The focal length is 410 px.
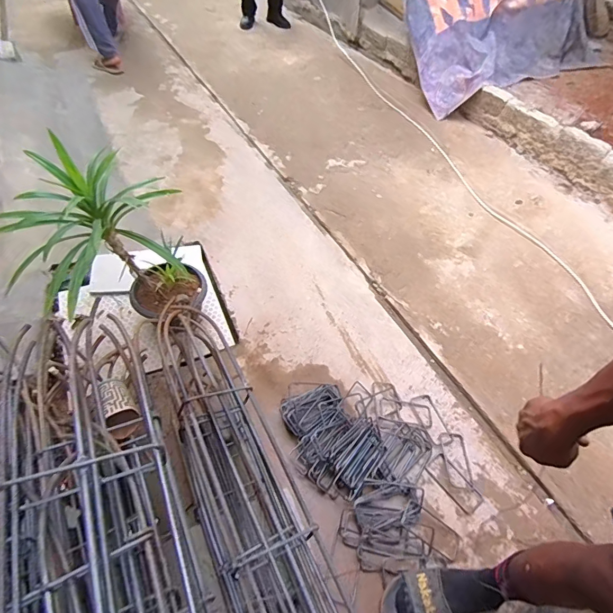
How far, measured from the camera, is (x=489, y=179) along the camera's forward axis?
2.016 meters

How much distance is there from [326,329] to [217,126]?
1542mm

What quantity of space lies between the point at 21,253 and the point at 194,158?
3.112 ft

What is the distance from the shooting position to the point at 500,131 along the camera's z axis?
7.379 feet

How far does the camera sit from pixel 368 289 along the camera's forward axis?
1.505 metres

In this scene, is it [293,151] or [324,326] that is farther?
[293,151]

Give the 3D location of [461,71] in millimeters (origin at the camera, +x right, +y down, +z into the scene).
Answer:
(907, -1375, 2400)

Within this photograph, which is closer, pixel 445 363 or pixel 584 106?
pixel 445 363

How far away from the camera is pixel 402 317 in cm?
143.0

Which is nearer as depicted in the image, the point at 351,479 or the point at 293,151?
the point at 351,479

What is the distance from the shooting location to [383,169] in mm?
2068

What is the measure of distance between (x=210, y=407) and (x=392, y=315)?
2.629 ft

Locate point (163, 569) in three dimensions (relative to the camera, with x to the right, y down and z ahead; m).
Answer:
(-0.221, 0.407, 0.635)

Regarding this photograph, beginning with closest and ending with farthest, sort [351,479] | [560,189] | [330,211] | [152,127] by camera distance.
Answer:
[351,479] < [330,211] < [560,189] < [152,127]

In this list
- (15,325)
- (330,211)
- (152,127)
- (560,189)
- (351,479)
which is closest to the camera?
(351,479)

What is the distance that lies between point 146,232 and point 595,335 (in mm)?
1711

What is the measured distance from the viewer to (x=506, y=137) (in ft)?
7.313

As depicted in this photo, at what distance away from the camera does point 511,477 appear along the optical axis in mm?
1090

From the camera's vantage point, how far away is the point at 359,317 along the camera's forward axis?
1420 mm

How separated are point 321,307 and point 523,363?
0.683 m

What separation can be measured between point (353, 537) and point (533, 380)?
746 millimetres

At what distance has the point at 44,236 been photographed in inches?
58.81

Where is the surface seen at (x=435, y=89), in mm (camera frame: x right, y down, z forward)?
(772, -1294, 2446)
